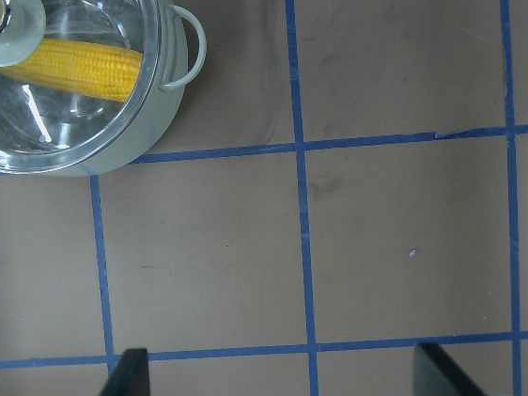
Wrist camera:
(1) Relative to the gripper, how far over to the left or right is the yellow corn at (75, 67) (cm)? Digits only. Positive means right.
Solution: -17.3
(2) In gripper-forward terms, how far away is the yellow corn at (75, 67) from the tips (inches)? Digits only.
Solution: 10.5
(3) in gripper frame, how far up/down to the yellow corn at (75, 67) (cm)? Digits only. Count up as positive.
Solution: 15.4
